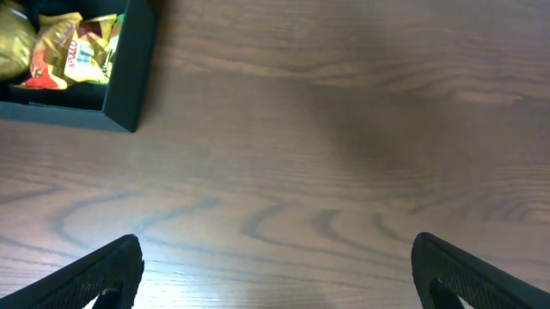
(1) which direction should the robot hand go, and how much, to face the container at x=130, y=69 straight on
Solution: left: 175 millimeters, up: 25 millimeters
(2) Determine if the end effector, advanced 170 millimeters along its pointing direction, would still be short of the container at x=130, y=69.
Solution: yes
